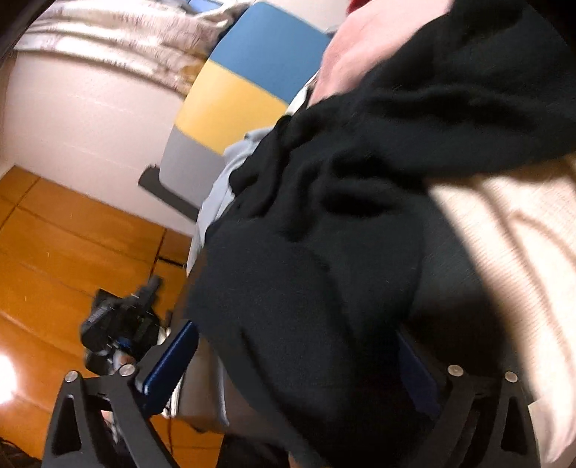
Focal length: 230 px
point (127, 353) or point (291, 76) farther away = point (291, 76)
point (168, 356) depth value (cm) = 8
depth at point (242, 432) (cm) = 21
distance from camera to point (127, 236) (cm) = 137
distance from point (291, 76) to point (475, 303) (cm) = 102
